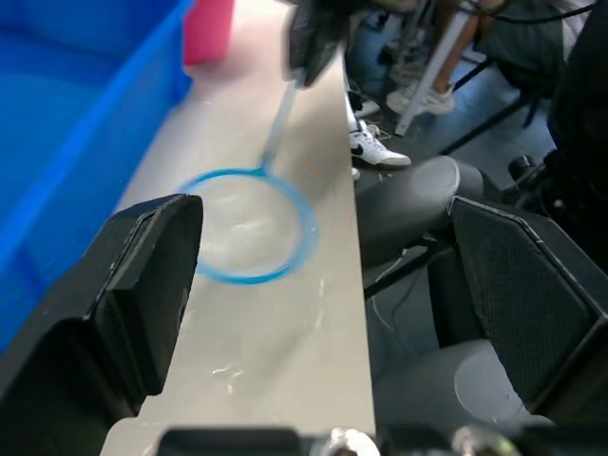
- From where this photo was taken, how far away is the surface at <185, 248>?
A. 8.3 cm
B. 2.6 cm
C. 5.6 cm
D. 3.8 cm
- A
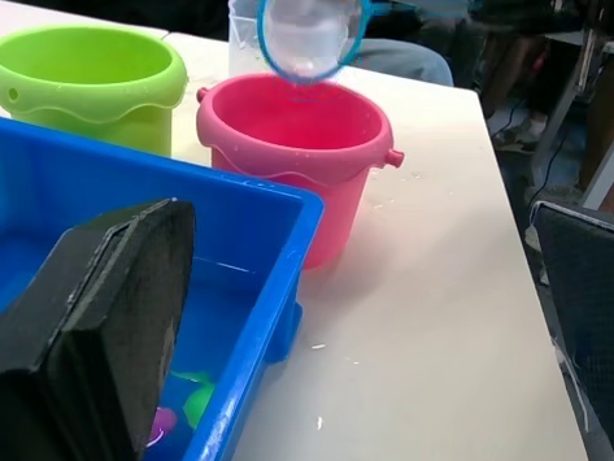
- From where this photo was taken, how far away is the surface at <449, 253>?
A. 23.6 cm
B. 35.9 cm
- B
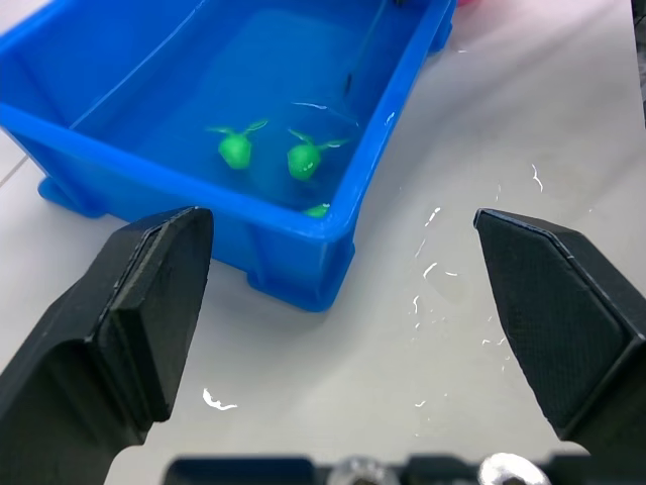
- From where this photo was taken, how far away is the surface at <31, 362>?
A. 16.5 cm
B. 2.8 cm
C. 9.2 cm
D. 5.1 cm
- D
